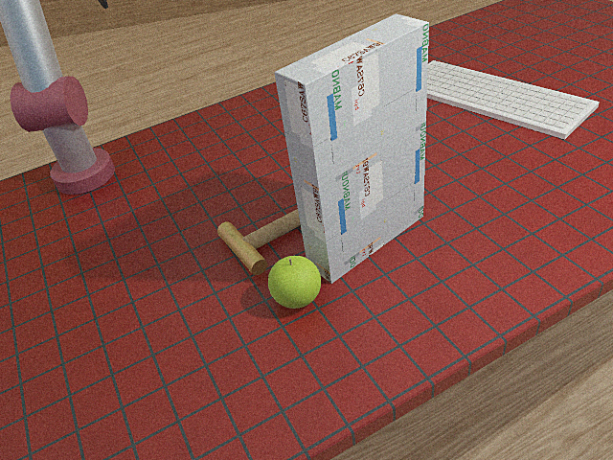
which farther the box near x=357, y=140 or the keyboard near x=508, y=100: keyboard
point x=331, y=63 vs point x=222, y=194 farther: point x=222, y=194
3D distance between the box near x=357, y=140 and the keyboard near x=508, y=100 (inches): 20.2
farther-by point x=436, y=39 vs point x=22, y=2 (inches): 18.5
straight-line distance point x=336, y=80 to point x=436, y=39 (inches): 33.0
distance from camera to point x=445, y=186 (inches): 34.1
